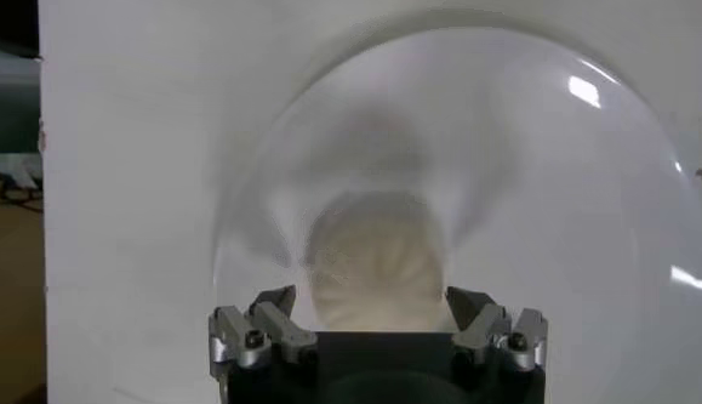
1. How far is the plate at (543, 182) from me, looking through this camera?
Approximately 26.0 centimetres.
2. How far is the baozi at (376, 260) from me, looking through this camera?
Approximately 25.5 centimetres.
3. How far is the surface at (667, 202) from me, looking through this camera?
Approximately 25.1 centimetres.
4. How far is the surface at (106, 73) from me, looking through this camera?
Approximately 24.3 centimetres.
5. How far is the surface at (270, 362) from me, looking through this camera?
Approximately 14.5 centimetres.
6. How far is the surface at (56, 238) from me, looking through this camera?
Approximately 24.3 centimetres.
